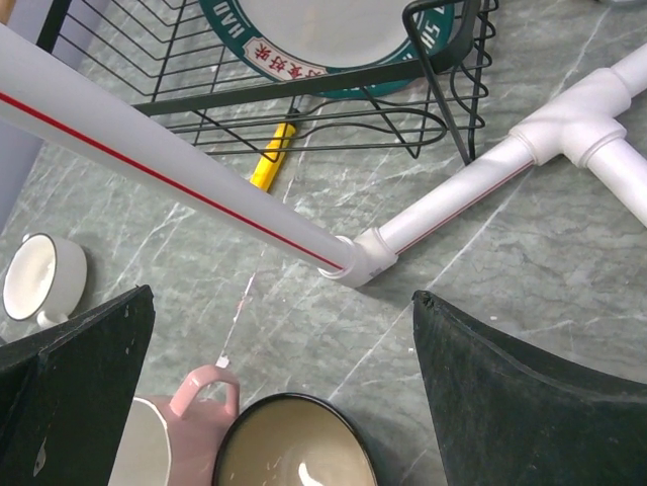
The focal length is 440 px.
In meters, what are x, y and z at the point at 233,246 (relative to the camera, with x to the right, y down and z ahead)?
(-0.092, 0.004, 0.439)

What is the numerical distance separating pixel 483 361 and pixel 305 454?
0.280 meters

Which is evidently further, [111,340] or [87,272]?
[87,272]

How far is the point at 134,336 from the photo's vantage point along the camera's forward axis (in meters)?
0.129

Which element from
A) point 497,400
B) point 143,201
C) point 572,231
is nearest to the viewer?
point 497,400

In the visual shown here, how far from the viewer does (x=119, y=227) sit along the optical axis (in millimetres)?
530

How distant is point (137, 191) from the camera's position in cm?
53.5

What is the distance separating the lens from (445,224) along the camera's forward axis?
34.8cm

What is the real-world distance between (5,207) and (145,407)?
616mm

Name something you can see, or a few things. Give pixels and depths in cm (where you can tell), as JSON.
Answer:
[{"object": "dish rack", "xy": [315, 83], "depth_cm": 25.0}, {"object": "pink mug", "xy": [184, 425], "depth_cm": 28.8}, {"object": "desk", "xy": [509, 294], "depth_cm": 31.4}, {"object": "white cup", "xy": [37, 276]}, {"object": "bowl", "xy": [290, 452], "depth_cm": 33.2}, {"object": "white pipe", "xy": [113, 142], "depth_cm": 14.8}]

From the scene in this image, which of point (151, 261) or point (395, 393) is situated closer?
point (395, 393)

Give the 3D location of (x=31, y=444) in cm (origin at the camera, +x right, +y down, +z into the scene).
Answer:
(-5.5, 3.8, 7.9)

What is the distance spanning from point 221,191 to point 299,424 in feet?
0.644

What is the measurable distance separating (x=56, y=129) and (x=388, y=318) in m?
0.270

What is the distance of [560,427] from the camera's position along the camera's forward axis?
0.214 feet

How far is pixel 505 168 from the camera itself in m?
0.312

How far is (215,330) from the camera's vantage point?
16.50 inches

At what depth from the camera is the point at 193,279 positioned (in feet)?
1.477
